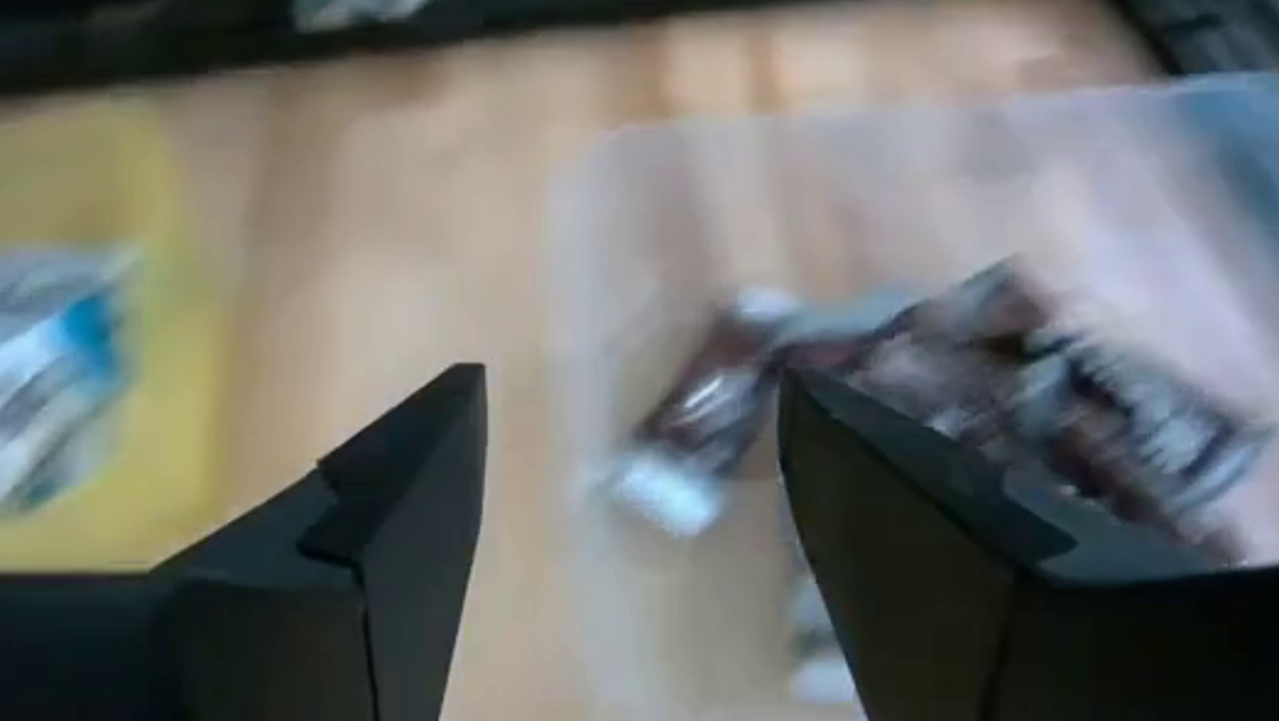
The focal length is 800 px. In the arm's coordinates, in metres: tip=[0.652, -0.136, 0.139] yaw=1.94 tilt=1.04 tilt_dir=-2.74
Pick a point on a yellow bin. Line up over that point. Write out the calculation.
Yellow bin: at (60, 177)
Spot straight below the gripper: (645, 650)
Gap right in the picture ≈ -0.199 m
Gap up in the picture ≈ 0.149 m
Picture right, in the arm's axes = (cos(yaw), sin(yaw)) = (cos(1.94), sin(1.94)) = (-0.361, 0.933)
Picture up, in the arm's axes = (-sin(yaw), cos(yaw)) = (-0.933, -0.361)
Move = gap right × picture right + gap up × picture up = -0.199 × (-0.361, 0.933) + 0.149 × (-0.933, -0.361) = (-0.067, -0.239) m
Goal = tip + move = (0.652, -0.136) + (-0.067, -0.239) = (0.585, -0.375) m
Length of the move = √((-0.067)² + (-0.239)²) = 0.248 m
Already lined up (within 0.02 m)? 0.248 ≥ 0.02, so no
